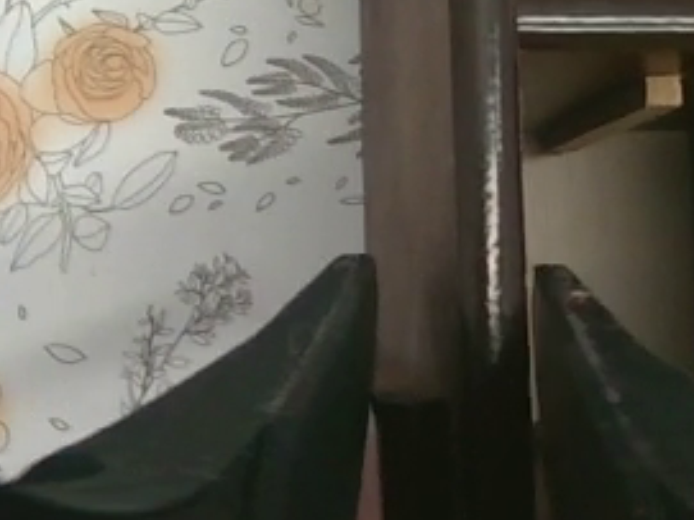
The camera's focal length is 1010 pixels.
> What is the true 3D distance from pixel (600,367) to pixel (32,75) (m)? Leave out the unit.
0.207
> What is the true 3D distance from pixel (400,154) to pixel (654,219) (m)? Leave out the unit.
0.072
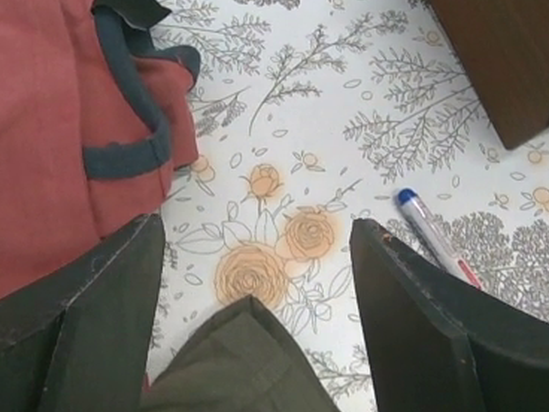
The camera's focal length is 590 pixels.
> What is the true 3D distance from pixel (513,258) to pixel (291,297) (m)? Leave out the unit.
0.129
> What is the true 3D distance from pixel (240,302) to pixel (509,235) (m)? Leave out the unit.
0.159
